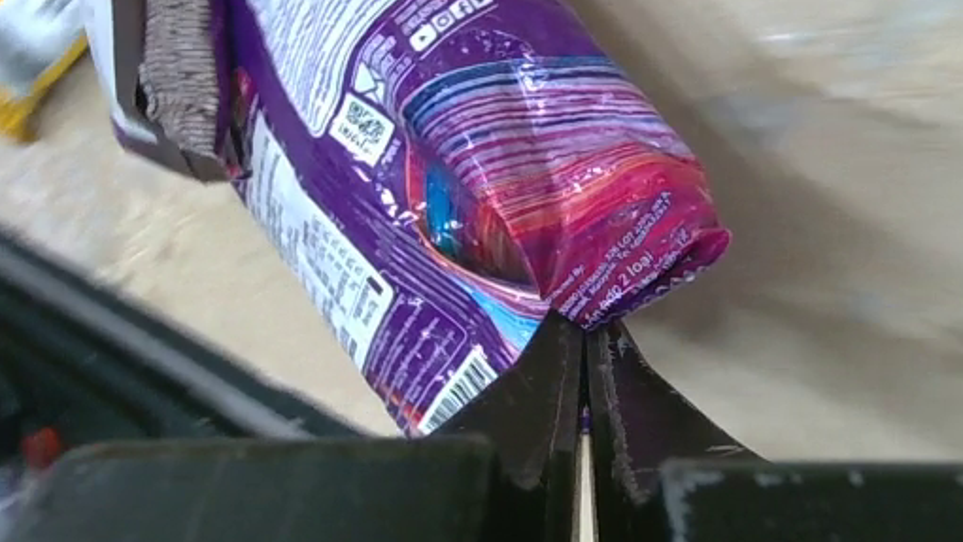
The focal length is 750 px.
Only counting the approach direction, the purple packet seen at (467, 125) is forward of the fingertip plane by 0.6 inches.
The lateral correction needed for the purple packet seen at (467, 125) is to the left.
